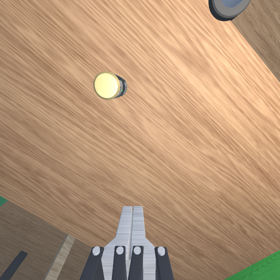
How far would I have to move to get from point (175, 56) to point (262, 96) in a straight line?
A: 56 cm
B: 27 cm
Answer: B
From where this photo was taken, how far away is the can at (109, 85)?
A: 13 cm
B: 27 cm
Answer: B
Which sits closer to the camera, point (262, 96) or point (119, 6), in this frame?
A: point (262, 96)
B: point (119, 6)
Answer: B
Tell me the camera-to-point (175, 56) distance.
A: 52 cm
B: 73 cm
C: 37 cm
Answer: C
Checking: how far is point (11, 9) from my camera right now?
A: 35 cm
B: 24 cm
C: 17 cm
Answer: A
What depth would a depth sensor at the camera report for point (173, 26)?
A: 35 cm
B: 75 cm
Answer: A
